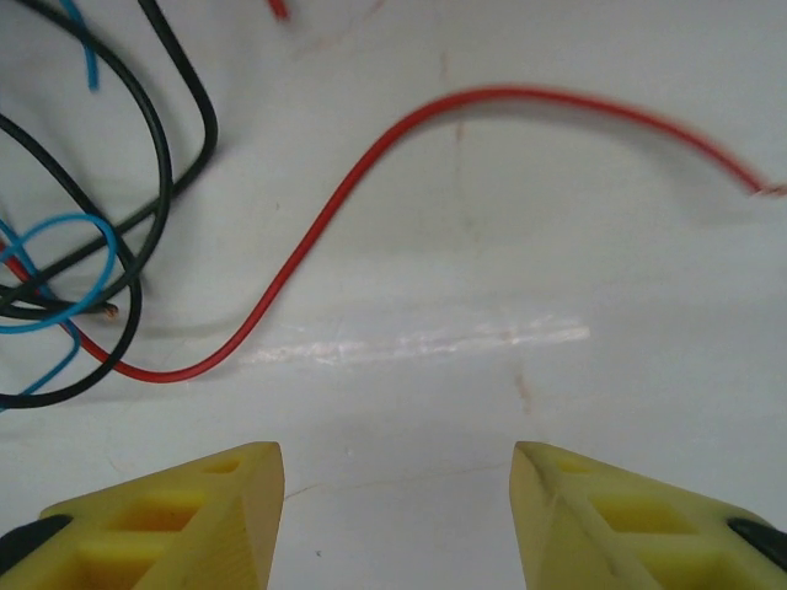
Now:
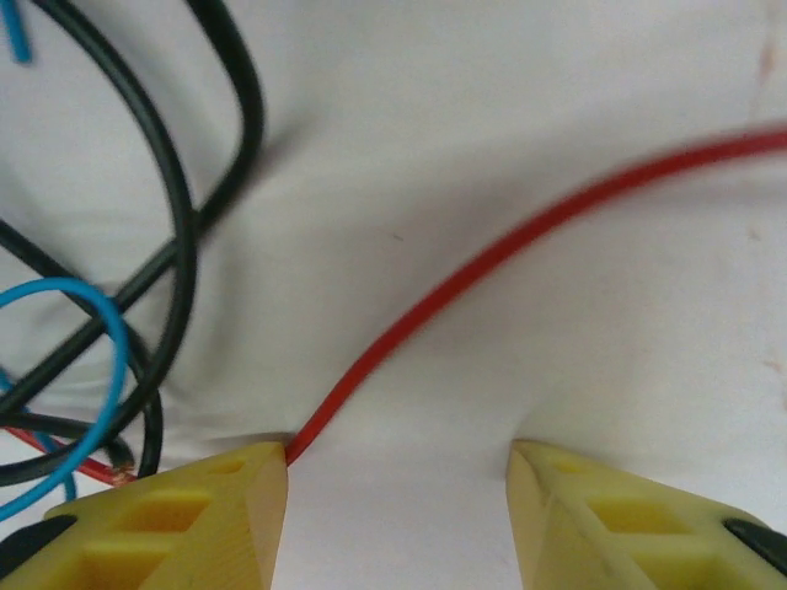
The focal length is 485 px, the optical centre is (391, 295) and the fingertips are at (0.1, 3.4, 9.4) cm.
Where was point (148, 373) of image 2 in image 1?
[132, 266]
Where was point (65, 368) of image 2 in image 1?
[74, 264]
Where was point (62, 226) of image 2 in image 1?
[96, 185]
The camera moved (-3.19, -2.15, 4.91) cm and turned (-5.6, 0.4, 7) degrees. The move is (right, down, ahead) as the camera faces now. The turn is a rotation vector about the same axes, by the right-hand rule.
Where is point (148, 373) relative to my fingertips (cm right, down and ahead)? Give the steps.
Same point in image 1: (132, 266)
Lens distortion: small
Corrected for the turn = (132, 266) rotated by (5.6, -0.4, -7) degrees = (121, 250)
Disparity in y = 250 - 373 = -123 px
Pixels from centre = 250 - 295 = -45 px
Depth = (focal length × move down - pixels from centre × move ahead) / disparity = (485 × (-2.15) - (-45) × 4.91) / (-123) = (-1042.75 - (-220.95)) / (-123) = -821.8 / (-123) = 6.7 cm
Right of the camera = (x - centre x) × depth / focal length = (148 - 391) × 6.7 / 485 = -3.4 cm
Down from the camera = (y - centre y) × depth / focal length = (373 - 295) × 6.7 / 485 = 1.1 cm
Offset = (right, down, depth) - fingertips = (-3.4, 1.1, 6.7) - (0.1, 3.4, 9.4) = (-3.5, -2.3, -2.7) cm
Between the fingers? no
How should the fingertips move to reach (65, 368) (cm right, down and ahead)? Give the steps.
Same point in image 1: (74, 264)
Lens distortion: small
Corrected for the turn = (74, 264) rotated by (5.6, -0.4, -7) degrees = (63, 256)
Disparity in y = 256 - 368 = -112 px
Pixels from centre = 256 - 295 = -39 px
Depth = (focal length × move down - pixels from centre × move ahead) / disparity = (485 × (-2.15) - (-39) × 4.91) / (-112) = (-1042.75 - (-191.49)) / (-112) = -851.26 / (-112) = 7.6 cm
Right of the camera = (x - centre x) × depth / focal length = (65 - 391) × 7.6 / 485 = -5.1 cm
Down from the camera = (y - centre y) × depth / focal length = (368 - 295) × 7.6 / 485 = 1.1 cm
Offset = (right, down, depth) - fingertips = (-5.1, 1.1, 7.6) - (0.1, 3.4, 9.4) = (-5.2, -2.3, -1.8) cm
Between the fingers? no
